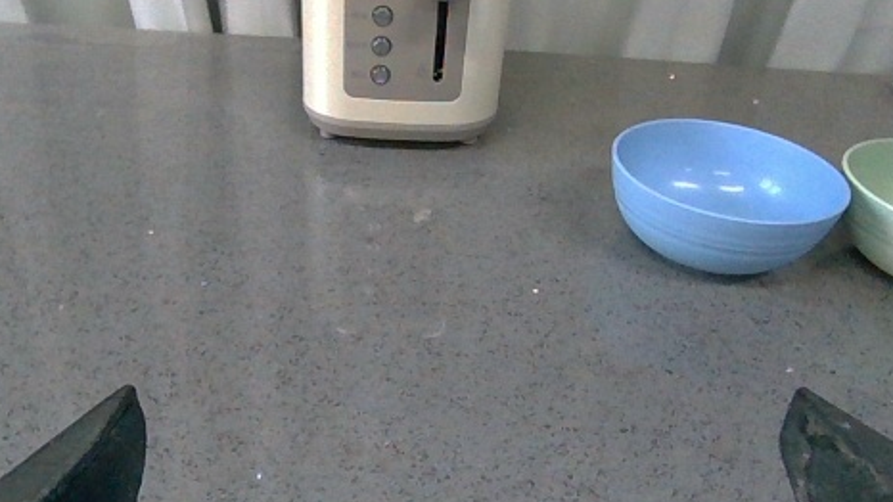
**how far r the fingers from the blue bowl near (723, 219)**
33.9 cm

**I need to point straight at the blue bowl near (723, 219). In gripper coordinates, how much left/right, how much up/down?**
right: 16.7 cm, down: 11.2 cm

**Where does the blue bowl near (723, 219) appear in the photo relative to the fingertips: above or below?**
above

